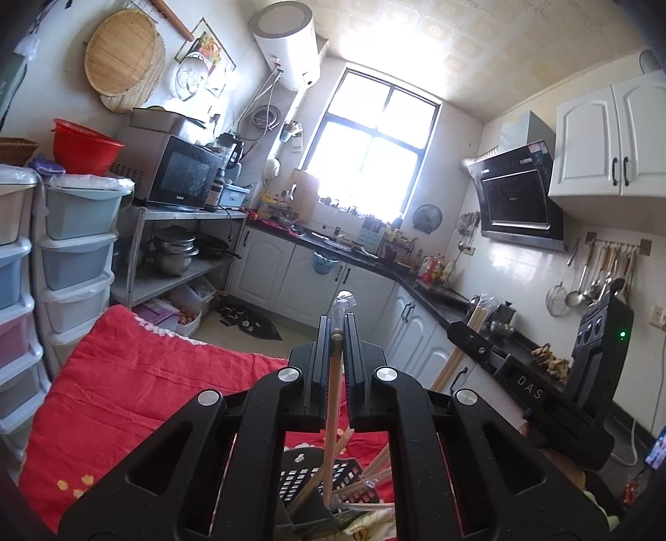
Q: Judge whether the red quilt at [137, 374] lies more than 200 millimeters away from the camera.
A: Yes.
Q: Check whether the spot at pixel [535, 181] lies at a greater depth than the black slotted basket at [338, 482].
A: Yes.
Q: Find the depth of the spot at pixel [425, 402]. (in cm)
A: 6.4 centimeters.
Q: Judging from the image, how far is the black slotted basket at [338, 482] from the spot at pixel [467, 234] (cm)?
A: 231.5 centimeters.
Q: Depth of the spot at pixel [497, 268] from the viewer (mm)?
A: 1573 millimeters.
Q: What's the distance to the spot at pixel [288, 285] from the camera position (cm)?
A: 197.5 centimeters.
